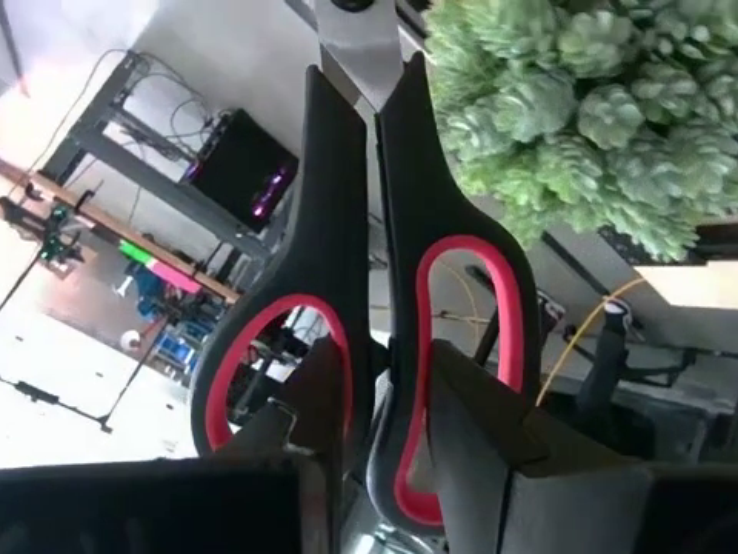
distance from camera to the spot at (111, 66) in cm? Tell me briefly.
The depth of the spot at (111, 66) is 269 cm.
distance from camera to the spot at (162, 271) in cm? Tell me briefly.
The depth of the spot at (162, 271) is 285 cm.
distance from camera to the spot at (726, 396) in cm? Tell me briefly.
The depth of the spot at (726, 396) is 267 cm.
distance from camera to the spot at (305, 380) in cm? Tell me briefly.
The depth of the spot at (305, 380) is 8 cm.
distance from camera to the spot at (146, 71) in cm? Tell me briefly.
The depth of the spot at (146, 71) is 253 cm.
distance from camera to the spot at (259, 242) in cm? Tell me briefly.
The depth of the spot at (259, 242) is 268 cm.
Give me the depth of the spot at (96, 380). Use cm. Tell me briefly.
The depth of the spot at (96, 380) is 366 cm.
